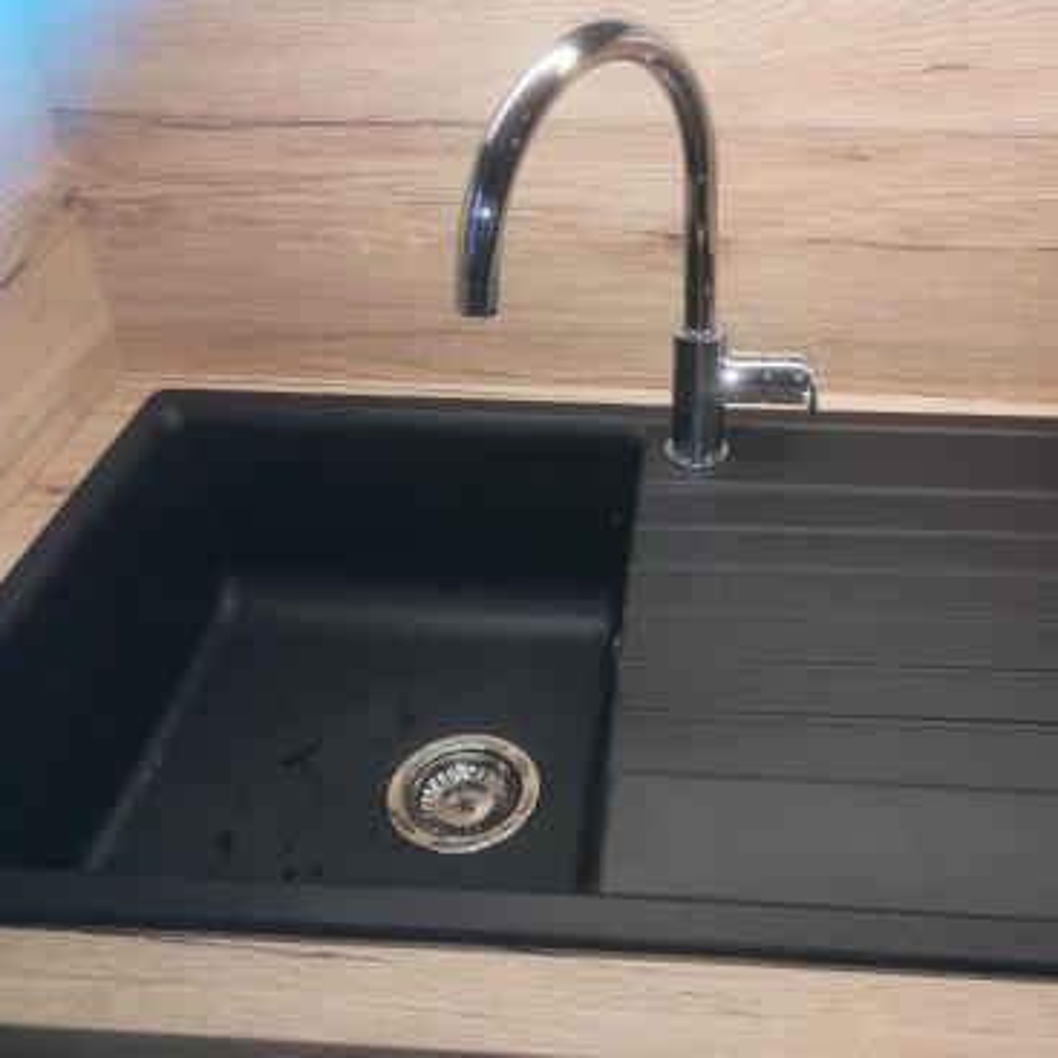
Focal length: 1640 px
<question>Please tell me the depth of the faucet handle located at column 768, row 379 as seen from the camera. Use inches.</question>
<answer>46.7 in</answer>
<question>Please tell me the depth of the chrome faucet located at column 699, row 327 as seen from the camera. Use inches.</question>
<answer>46.0 in</answer>
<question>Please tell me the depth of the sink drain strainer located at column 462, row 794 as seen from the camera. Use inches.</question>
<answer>47.8 in</answer>
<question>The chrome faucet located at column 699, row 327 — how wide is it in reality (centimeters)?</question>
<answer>18.7 cm</answer>
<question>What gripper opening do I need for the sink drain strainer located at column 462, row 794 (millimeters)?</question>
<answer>112 mm</answer>
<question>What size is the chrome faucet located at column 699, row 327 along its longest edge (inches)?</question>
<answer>11.4 in</answer>
